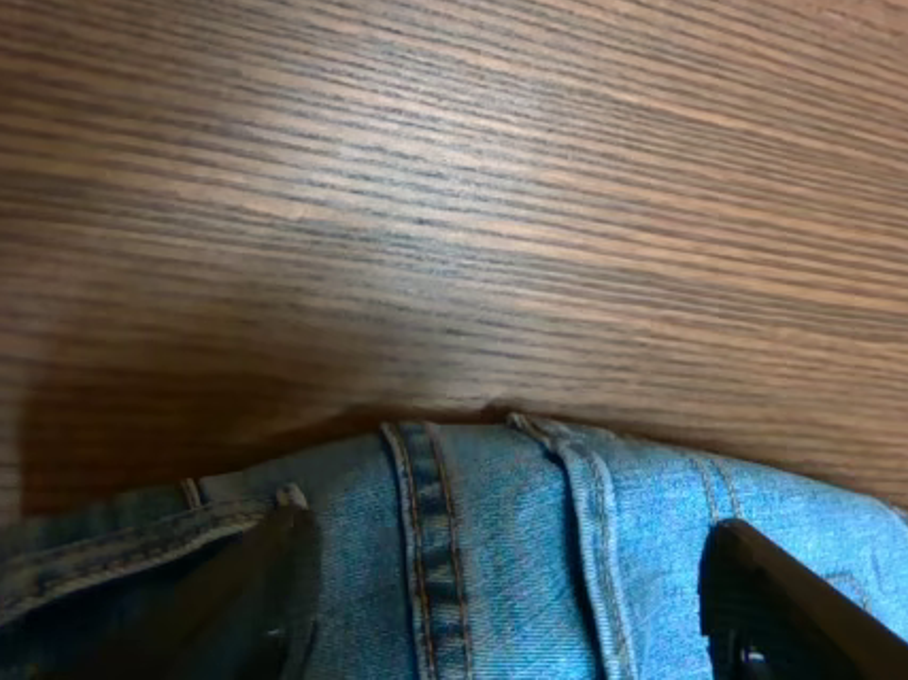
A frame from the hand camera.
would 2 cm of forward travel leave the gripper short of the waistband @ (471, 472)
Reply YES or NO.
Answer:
YES
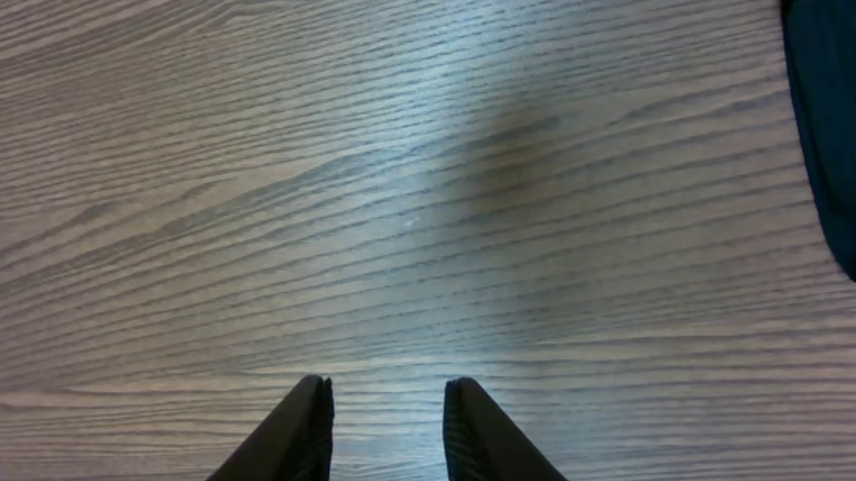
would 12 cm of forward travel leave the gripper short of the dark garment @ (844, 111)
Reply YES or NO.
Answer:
YES
